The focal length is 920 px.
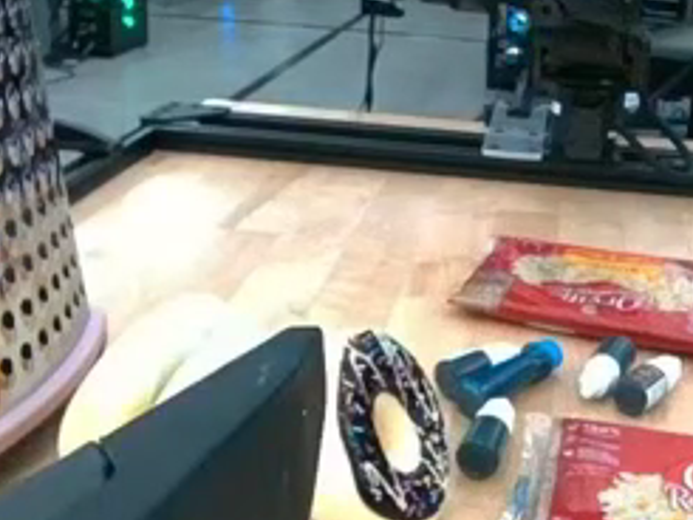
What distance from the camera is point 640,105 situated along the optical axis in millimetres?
747

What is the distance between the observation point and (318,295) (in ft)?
1.80

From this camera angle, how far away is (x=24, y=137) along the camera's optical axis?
394mm

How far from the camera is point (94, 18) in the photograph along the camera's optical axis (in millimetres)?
4771

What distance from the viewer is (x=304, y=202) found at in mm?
696

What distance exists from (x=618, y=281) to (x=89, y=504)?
496mm

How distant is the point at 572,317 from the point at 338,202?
0.25m

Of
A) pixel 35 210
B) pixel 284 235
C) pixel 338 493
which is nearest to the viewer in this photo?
pixel 338 493

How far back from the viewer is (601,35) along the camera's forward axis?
0.69 m

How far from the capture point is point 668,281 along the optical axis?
53.0 cm

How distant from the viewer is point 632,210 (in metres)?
0.68

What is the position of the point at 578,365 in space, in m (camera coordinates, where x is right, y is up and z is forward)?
(0.122, -0.056, 0.473)

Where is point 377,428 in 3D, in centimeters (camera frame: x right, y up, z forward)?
(1.3, -6.1, 34.0)

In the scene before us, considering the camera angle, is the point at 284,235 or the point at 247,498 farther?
the point at 284,235

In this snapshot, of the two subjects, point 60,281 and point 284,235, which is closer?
point 60,281

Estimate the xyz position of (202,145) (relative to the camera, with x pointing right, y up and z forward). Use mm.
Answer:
(-119, 98, 801)

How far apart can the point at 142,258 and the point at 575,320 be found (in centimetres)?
27.2

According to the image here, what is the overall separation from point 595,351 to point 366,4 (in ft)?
3.24

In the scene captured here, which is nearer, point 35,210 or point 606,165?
point 35,210

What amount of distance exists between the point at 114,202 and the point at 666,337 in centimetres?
40.8

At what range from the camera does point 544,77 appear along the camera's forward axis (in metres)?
0.73

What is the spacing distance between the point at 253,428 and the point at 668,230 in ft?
2.00

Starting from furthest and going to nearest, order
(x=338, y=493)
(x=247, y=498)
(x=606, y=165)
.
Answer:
(x=606, y=165), (x=338, y=493), (x=247, y=498)
